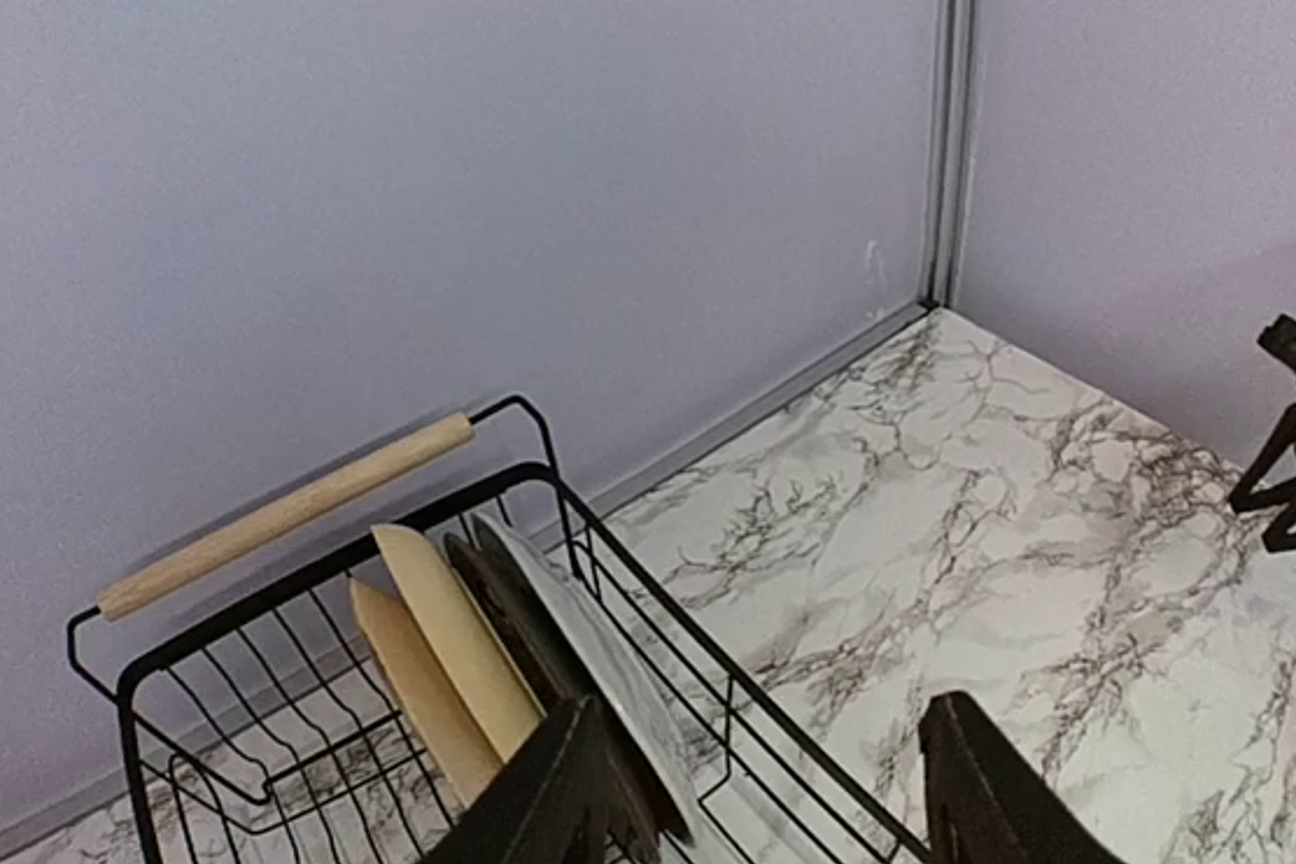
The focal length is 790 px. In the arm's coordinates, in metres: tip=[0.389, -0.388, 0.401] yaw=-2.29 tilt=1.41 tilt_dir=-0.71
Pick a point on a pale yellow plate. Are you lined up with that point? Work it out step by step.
Pale yellow plate: pixel (492, 690)
Going straight down, the gripper lands: below the picture
Gap right in the picture ≈ -0.119 m
Gap up in the picture ≈ 0.113 m
Picture right, in the arm's axes = (cos(yaw), sin(yaw)) = (cos(-2.29), sin(-2.29)) = (-0.659, -0.752)
Picture up, in the arm's axes = (-sin(yaw), cos(yaw)) = (0.752, -0.659)
Move = gap right × picture right + gap up × picture up = -0.119 × (-0.659, -0.752) + 0.113 × (0.752, -0.659) = (0.163, 0.015) m
New position = tip + move = (0.389, -0.388) + (0.163, 0.015) = (0.552, -0.373) m
Length of the move = √(0.163² + 0.015²) = 0.164 m
Lined up (within 0.02 m)? 0.164 ≥ 0.02, so no
